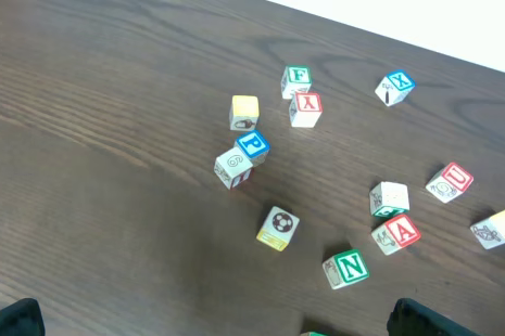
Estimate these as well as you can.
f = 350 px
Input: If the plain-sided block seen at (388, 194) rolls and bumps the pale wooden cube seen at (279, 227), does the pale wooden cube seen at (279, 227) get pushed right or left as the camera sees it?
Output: Left
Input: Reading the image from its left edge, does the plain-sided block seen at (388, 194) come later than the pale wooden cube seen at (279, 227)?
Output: Yes
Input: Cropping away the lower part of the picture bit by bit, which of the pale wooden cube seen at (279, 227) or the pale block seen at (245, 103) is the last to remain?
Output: The pale block
